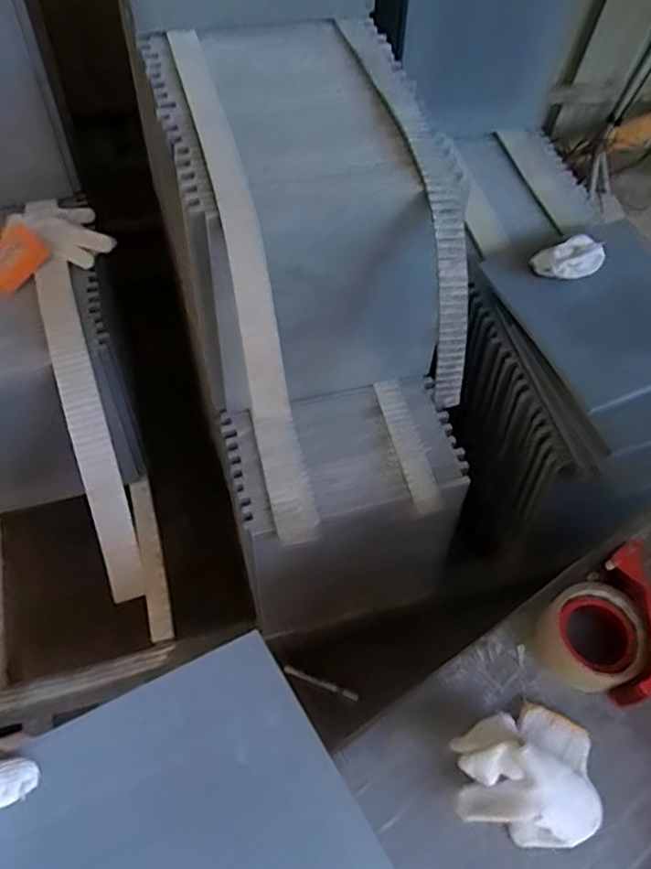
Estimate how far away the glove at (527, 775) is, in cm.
53.4
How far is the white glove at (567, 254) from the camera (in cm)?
101.2
